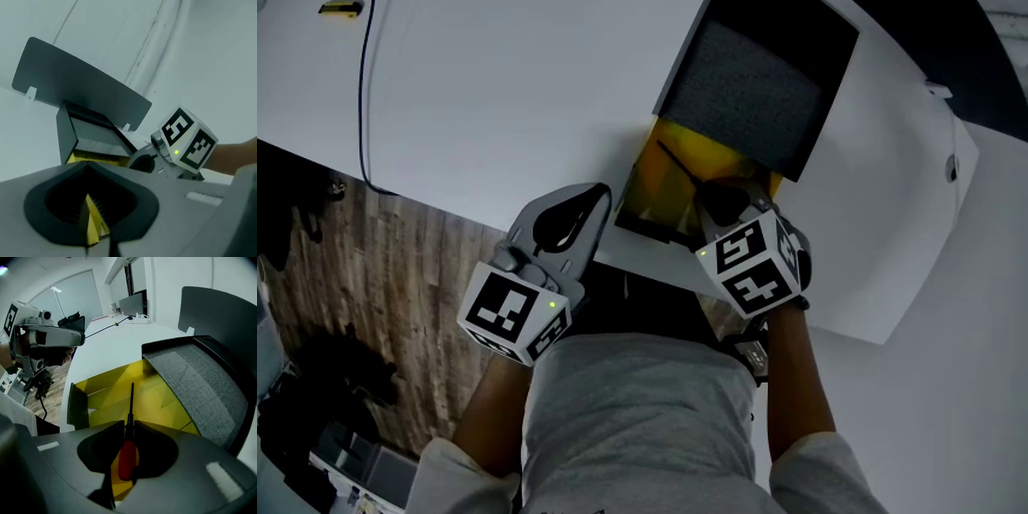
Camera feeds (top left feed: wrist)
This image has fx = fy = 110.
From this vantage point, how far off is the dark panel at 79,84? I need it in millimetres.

435 millimetres

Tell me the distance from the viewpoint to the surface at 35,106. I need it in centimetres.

31.9 centimetres

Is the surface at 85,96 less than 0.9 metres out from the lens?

Yep

